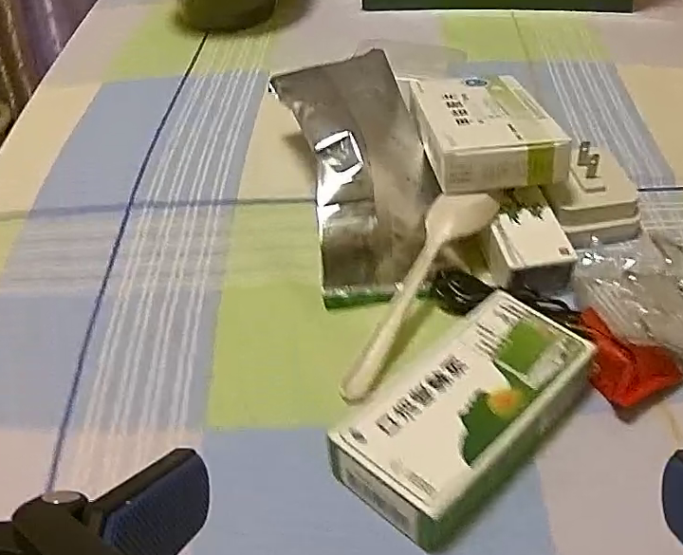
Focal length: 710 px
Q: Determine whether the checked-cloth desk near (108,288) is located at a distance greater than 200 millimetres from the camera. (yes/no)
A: Yes
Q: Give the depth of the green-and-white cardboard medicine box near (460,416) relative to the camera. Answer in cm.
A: 27.5 centimetres
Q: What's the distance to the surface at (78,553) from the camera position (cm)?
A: 8.0 centimetres
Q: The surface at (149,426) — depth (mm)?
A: 318 millimetres
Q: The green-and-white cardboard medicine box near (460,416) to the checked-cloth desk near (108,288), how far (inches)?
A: 8.5 inches
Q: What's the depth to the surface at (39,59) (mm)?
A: 1429 millimetres
